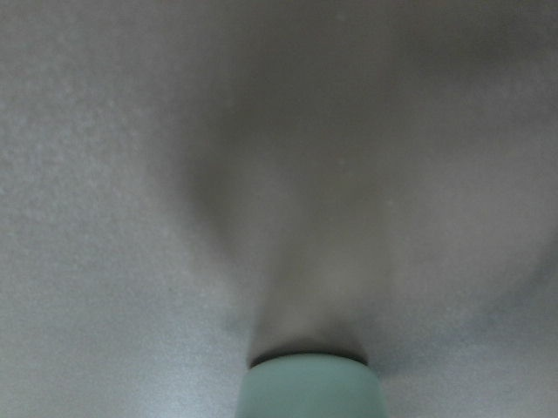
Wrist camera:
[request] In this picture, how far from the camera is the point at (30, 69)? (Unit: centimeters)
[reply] Roughly 6.5 centimeters.
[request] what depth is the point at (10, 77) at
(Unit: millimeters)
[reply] Roughly 66 millimeters.
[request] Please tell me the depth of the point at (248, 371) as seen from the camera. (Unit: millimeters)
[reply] 171 millimeters.
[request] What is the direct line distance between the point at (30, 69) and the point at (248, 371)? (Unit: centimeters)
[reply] Looks like 14.2 centimeters.
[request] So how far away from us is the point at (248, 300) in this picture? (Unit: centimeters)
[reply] It's 12.4 centimeters away.
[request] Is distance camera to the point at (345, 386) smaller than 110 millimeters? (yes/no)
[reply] no
